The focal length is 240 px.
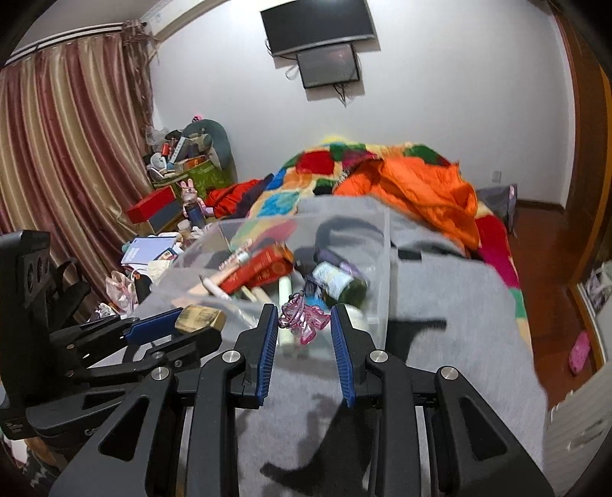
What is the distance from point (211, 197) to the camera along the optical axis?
4.411 ft

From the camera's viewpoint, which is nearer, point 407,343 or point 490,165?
point 407,343

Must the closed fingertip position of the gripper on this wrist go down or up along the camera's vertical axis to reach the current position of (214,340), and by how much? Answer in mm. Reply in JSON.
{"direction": "down", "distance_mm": 21}

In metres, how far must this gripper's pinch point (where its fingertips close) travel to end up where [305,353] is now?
0.10

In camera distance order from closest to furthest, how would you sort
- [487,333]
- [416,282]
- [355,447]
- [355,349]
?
[355,349]
[355,447]
[487,333]
[416,282]

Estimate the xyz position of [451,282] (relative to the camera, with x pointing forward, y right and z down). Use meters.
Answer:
(0.238, 0.177, 0.034)

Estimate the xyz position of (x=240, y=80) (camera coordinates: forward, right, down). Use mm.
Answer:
(1448, -480, -1366)

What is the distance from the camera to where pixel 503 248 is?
481mm

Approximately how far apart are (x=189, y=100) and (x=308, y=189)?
68.85 inches

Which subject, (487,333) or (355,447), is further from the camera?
(487,333)

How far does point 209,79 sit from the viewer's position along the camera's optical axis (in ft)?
4.82

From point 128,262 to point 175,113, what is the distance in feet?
5.54

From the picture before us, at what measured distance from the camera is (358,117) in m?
1.46

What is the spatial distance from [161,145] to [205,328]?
89.95 inches

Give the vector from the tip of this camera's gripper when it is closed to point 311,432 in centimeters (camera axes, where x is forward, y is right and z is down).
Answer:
(1.6, 0.6, 10.3)

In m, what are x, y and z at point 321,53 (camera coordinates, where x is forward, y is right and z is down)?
(1.144, 0.134, -1.333)

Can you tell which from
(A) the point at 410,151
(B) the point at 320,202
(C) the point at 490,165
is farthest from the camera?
(C) the point at 490,165

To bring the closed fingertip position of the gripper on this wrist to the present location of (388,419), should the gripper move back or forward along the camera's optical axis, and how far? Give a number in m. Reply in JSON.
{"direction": "back", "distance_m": 0.082}

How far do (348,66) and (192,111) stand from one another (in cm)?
139.0

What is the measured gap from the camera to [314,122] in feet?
5.15

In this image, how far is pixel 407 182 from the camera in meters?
0.45

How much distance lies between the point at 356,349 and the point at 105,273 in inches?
81.26

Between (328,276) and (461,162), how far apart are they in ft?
5.91

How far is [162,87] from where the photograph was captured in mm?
1543

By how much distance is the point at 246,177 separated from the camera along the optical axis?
79.90 inches

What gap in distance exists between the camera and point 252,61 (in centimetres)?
132.8

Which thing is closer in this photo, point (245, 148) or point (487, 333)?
point (487, 333)
